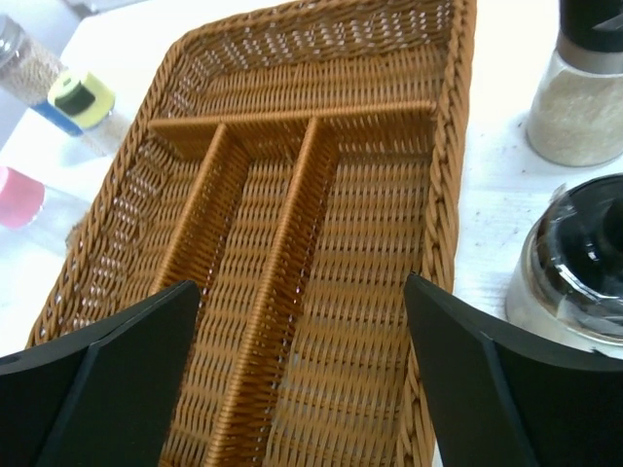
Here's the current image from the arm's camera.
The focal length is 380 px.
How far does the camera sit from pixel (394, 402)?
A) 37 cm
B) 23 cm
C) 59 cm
B)
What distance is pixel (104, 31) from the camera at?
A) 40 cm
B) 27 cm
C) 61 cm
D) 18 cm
C)
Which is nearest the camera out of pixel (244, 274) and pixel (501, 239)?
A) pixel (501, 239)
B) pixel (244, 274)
A)
